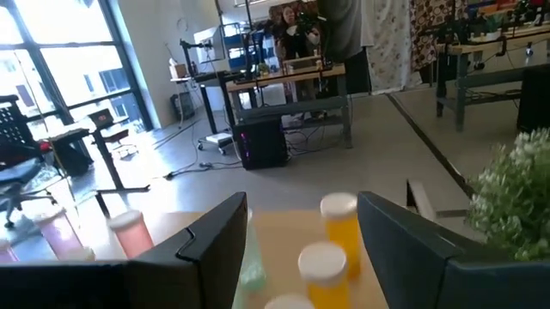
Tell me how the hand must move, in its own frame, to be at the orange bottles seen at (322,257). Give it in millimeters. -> right 13 mm, then down 52 mm, then forward 30 mm
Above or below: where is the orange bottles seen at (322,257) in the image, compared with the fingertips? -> below
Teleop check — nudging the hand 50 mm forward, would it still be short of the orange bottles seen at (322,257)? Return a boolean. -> false
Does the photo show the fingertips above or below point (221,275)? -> above
